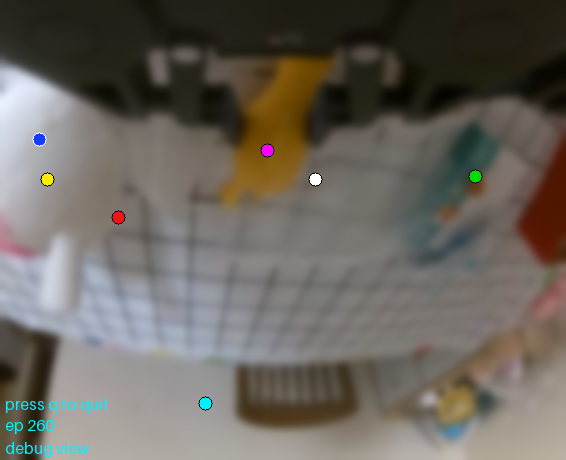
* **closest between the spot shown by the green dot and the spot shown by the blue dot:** spot shown by the blue dot
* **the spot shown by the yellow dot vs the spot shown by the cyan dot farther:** spot shown by the cyan dot
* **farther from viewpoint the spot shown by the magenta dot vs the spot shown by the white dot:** spot shown by the white dot
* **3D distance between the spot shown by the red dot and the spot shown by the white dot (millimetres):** 152
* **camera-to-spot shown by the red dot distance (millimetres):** 211
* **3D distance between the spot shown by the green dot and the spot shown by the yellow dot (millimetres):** 263
